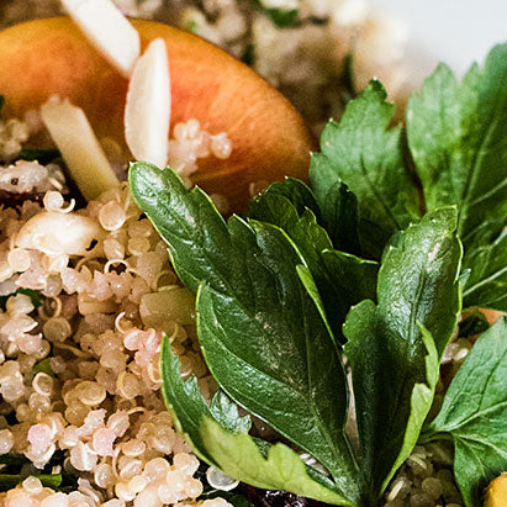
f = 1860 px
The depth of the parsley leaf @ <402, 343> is 25.6 centimeters.
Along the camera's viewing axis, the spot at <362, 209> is 27.7 centimeters out.
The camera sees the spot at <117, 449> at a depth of 25.9 centimeters.
